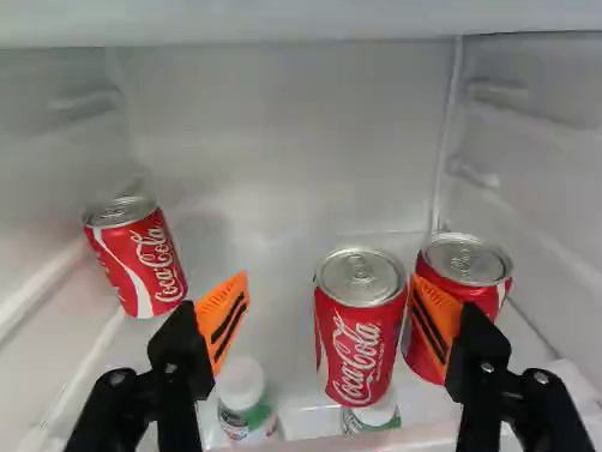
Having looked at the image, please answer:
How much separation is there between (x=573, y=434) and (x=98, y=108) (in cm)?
38.9

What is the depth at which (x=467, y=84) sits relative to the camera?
0.31m

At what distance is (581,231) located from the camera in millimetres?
187

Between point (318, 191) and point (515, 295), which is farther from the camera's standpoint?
point (318, 191)

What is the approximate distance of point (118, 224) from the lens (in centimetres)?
23.8

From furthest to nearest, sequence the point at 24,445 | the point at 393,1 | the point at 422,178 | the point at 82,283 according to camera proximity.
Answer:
the point at 422,178 → the point at 82,283 → the point at 24,445 → the point at 393,1

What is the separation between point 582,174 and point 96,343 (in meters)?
0.41

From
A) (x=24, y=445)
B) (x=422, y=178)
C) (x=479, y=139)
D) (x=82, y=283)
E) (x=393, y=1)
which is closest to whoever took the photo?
(x=393, y=1)

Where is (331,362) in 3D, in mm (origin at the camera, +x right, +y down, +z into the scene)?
(19, 86, 177)

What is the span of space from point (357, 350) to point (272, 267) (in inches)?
10.76

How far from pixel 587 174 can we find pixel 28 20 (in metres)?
0.30

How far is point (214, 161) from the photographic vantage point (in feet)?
1.19

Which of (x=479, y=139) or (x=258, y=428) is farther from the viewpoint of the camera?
(x=479, y=139)

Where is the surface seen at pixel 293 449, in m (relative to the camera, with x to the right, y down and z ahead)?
(-0.005, 0.143, 0.181)

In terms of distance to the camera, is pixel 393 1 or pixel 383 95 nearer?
pixel 393 1

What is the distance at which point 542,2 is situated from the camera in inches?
3.36

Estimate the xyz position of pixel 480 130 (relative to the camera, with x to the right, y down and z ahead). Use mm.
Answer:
(196, -105, 297)

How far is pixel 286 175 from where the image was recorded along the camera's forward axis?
0.37 meters

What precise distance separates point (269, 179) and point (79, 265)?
0.21 meters

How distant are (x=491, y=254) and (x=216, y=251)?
338 millimetres

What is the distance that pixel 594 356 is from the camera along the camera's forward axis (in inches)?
7.14

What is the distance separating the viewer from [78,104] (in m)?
0.26

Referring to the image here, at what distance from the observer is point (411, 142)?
35.2 cm
